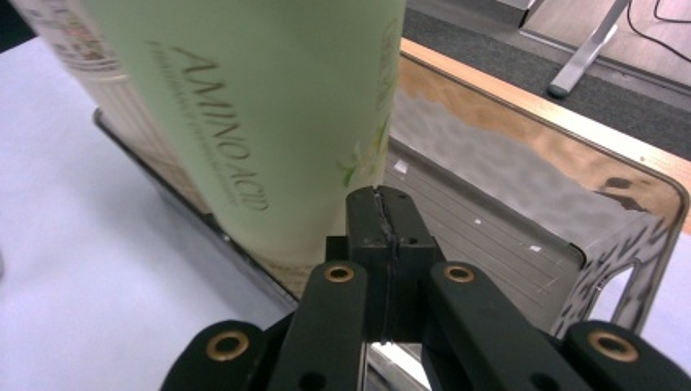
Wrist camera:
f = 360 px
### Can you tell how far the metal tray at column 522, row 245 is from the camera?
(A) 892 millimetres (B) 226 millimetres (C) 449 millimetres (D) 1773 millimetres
B

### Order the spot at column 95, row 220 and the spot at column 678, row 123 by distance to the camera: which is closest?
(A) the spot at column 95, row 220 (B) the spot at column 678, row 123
A

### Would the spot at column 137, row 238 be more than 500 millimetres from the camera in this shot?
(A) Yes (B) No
B

